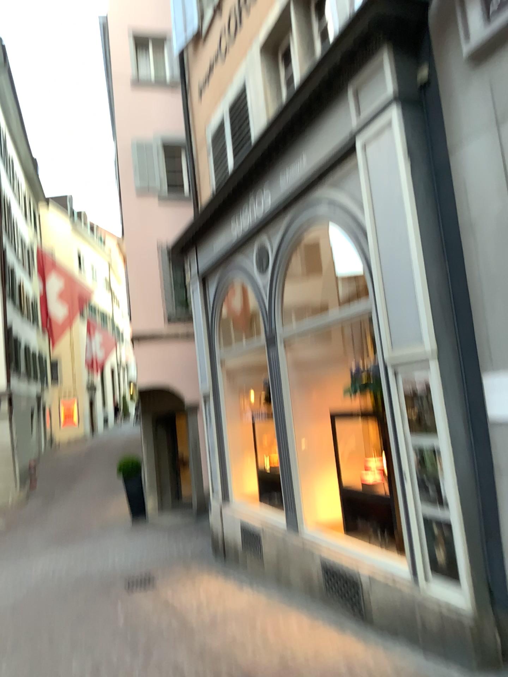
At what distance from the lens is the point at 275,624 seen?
459cm

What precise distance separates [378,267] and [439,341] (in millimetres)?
770

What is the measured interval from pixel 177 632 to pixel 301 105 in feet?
14.7

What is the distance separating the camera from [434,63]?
3742 mm

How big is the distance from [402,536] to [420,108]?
2993mm

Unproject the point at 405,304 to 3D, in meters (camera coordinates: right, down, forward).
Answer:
(1.03, -0.18, 3.82)

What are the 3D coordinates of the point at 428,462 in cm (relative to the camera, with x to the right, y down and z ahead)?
(117, 88, 375)

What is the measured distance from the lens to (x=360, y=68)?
4113 mm

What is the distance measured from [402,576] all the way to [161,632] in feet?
6.77

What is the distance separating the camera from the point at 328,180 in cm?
464

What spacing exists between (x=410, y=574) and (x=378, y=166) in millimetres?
2915

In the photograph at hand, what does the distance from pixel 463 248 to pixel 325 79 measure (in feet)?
5.80

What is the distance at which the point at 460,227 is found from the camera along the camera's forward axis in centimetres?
362

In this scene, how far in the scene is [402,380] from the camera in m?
3.87

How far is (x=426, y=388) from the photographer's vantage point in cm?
372

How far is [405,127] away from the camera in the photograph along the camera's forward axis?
12.4 feet

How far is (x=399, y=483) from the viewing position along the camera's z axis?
3.91m

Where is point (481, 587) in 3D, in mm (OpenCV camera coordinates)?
(1401, 1568, 3443)
